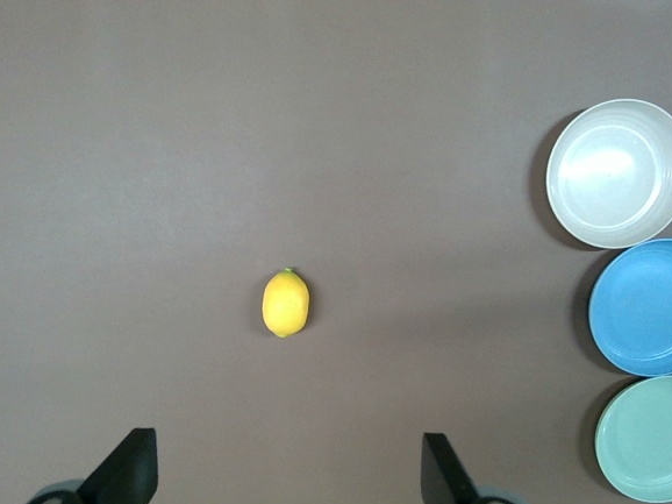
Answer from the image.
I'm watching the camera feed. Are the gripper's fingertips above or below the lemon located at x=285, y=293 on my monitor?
below
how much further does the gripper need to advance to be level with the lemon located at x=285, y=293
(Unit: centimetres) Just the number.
42.1
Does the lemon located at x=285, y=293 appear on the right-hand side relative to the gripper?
no
